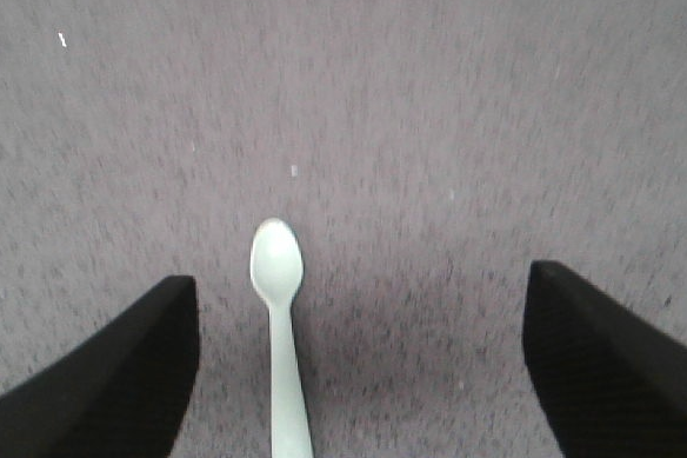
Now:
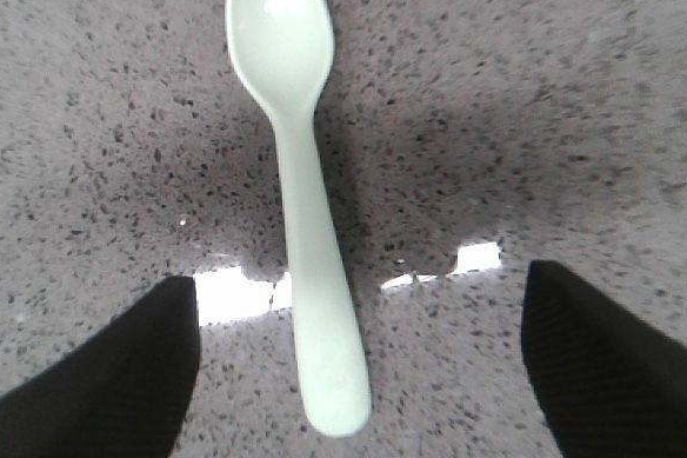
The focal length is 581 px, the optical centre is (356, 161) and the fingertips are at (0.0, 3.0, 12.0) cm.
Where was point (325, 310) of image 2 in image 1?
[290, 414]
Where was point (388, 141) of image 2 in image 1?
[329, 321]
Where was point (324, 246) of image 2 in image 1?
[291, 375]
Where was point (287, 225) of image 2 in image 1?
[272, 365]
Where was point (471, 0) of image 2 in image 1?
[372, 252]
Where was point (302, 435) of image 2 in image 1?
out of view
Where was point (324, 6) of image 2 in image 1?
[299, 253]
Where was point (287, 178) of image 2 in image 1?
[274, 336]
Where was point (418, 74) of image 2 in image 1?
[345, 286]
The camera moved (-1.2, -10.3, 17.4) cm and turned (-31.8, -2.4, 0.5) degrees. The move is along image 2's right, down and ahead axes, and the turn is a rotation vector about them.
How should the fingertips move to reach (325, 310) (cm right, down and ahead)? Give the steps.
In image 1: (290, 414)
Lens distortion: small
Without the rotation = (290, 414) rotated by (31.8, 2.4, -0.5) degrees = (320, 77)
Parallax in y = 77 − 310 = -233 px
Pixels from centre = 77 − 161 = -84 px
Depth = (focal length × move down − pixels from centre × move ahead) ÷ parallax = (581 × (-10.3) − (-84) × 17.4) ÷ (-233) = (-5984.3 − (-1461.6)) ÷ (-233) = -4522.7 ÷ (-233) = 19.4 cm
Right of the camera = (x − centre x) × depth ÷ focal length = (325 − 356) × 19.4 ÷ 581 = -1.0 cm
Down from the camera = (y − centre y) × depth ÷ focal length = (310 − 161) × 19.4 ÷ 581 = 5.0 cm
Offset = (right, down, depth) − fingertips = (-1.0, 5.0, 19.4) − (0.0, 3.0, 12.0) = (-1.0, 2.0, 7.4) cm
Is that point where the fingertips would close? no
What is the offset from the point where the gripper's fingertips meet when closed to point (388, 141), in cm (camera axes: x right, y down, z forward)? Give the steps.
In image 1: (329, 321)
Lens distortion: small
Without the rotation = (329, 321) rotated by (31.8, 2.4, -0.5) degrees = (354, -10)
Parallax in y = -10 − 141 = -151 px
Pixels from centre = -10 − 161 = -171 px
Depth = (focal length × move down − pixels from centre × move ahead) ÷ parallax = (581 × (-10.3) − (-171) × 17.4) ÷ (-151) = (-5984.3 − (-2975.4)) ÷ (-151) = -3008.9 ÷ (-151) = 19.9 cm
Right of the camera = (x − centre x) × depth ÷ focal length = (388 − 356) × 19.9 ÷ 581 = 1.1 cm
Down from the camera = (y − centre y) × depth ÷ focal length = (141 − 161) × 19.9 ÷ 581 = -0.7 cm
Offset = (right, down, depth) − fingertips = (1.1, -0.7, 19.9) − (0.0, 3.0, 12.0) = (1.1, -3.7, 7.9) cm
Is that point where the fingertips would close? no
